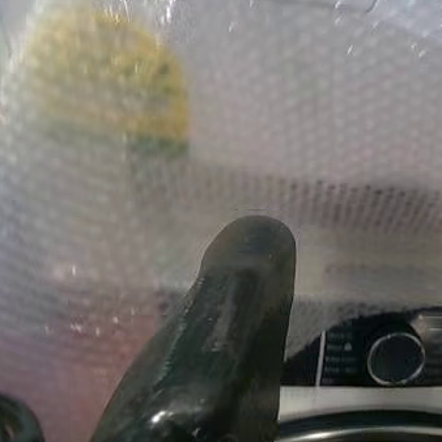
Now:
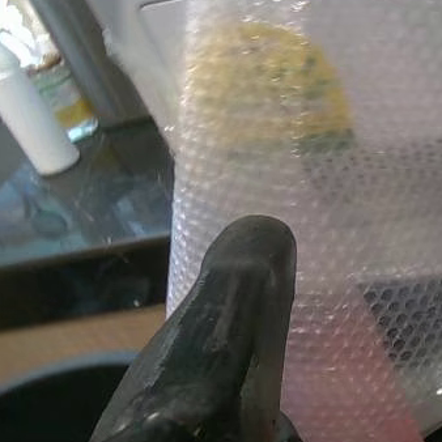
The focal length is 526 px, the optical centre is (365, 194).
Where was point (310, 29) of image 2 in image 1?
[170, 40]
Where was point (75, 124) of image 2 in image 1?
out of view
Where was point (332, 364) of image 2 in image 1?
[106, 366]
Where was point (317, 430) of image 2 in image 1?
[66, 433]
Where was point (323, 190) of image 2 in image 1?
[142, 193]
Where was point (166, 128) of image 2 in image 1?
out of view
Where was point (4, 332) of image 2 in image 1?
out of view
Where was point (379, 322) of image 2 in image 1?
hidden
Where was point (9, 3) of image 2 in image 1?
out of view
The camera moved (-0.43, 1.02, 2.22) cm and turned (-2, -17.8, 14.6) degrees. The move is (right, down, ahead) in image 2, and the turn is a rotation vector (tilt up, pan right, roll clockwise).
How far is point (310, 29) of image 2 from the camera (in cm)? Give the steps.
Match in image 1: (170, 40)
Lens distortion: small
With the camera's turn undone = (170, 40) rotated by (2, 17.8, -14.6) degrees = (307, 63)
Disparity in y = 63 − 29 = 34 px
Pixels from centre = 63 − 194 = -131 px
Depth = (focal length × move down − pixels from centre × move ahead) / disparity = (526 × 1.02 − (-131) × 2.22) / 34 = (536.52 − (-290.82)) / 34 = 827.34 / 34 = 24.3 cm
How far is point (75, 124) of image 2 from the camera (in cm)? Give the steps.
Match in image 1: out of view, so can't triangulate
Depth ≈ 76.0 cm
